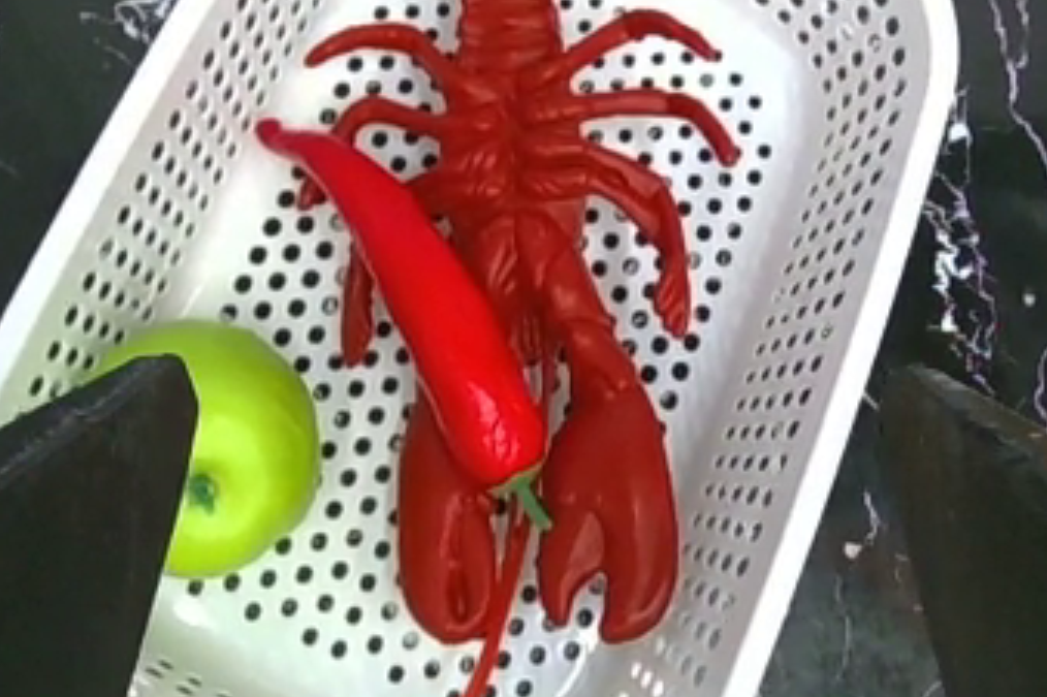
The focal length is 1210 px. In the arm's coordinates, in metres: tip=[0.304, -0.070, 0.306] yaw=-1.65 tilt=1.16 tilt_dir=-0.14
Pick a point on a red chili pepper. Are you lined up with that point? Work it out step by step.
Red chili pepper: pixel (425, 302)
Spot straight below the gripper: (438, 519)
Gap right in the picture ≈ -0.007 m
Gap up in the picture ≈ 0.067 m
Picture right, in the arm's axes = (cos(yaw), sin(yaw)) = (cos(-1.65), sin(-1.65)) = (-0.079, -0.997)
Picture up, in the arm's axes = (-sin(yaw), cos(yaw)) = (0.997, -0.079)
Move = gap right × picture right + gap up × picture up = -0.007 × (-0.079, -0.997) + 0.067 × (0.997, -0.079) = (0.067, 0.002) m
New position = tip + move = (0.304, -0.070) + (0.067, 0.002) = (0.371, -0.068) m
Length of the move = √(0.067² + 0.002²) = 0.067 m
Lined up (within 0.02 m)? 0.067 ≥ 0.02, so no
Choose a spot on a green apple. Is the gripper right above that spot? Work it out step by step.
Green apple: pixel (224, 447)
Spot straight below the gripper: (438, 519)
Gap right in the picture ≈ -0.065 m
Gap up in the picture ≈ 0.017 m
Picture right, in the arm's axes = (cos(yaw), sin(yaw)) = (cos(-1.65), sin(-1.65)) = (-0.079, -0.997)
Picture up, in the arm's axes = (-sin(yaw), cos(yaw)) = (0.997, -0.079)
Move = gap right × picture right + gap up × picture up = -0.065 × (-0.079, -0.997) + 0.017 × (0.997, -0.079) = (0.022, 0.063) m
New position = tip + move = (0.304, -0.070) + (0.022, 0.063) = (0.326, -0.007) m
Length of the move = √(0.022² + 0.063²) = 0.067 m
Lined up (within 0.02 m)? 0.067 ≥ 0.02, so no
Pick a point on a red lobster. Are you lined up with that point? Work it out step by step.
Red lobster: pixel (534, 255)
Spot straight below the gripper: (438, 519)
Gap right in the picture ≈ 0.029 m
Gap up in the picture ≈ 0.088 m
Picture right, in the arm's axes = (cos(yaw), sin(yaw)) = (cos(-1.65), sin(-1.65)) = (-0.079, -0.997)
Picture up, in the arm's axes = (-sin(yaw), cos(yaw)) = (0.997, -0.079)
Move = gap right × picture right + gap up × picture up = 0.029 × (-0.079, -0.997) + 0.088 × (0.997, -0.079) = (0.085, -0.036) m
New position = tip + move = (0.304, -0.070) + (0.085, -0.036) = (0.389, -0.106) m
Length of the move = √(0.085² + (-0.036)²) = 0.092 m
Lined up (within 0.02 m)? 0.092 ≥ 0.02, so no
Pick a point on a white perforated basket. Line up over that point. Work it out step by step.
White perforated basket: pixel (859, 147)
Spot straight below the gripper: (438, 519)
Gap right in the picture ≈ 0.146 m
Gap up in the picture ≈ 0.132 m
Picture right, in the arm's axes = (cos(yaw), sin(yaw)) = (cos(-1.65), sin(-1.65)) = (-0.079, -0.997)
Picture up, in the arm's axes = (-sin(yaw), cos(yaw)) = (0.997, -0.079)
Move = gap right × picture right + gap up × picture up = 0.146 × (-0.079, -0.997) + 0.132 × (0.997, -0.079) = (0.120, -0.156) m
New position = tip + move = (0.304, -0.070) + (0.120, -0.156) = (0.424, -0.226) m
Length of the move = √(0.120² + (-0.156)²) = 0.197 m
Lined up to begin with (within 0.02 m)? 0.197 ≥ 0.02, so no
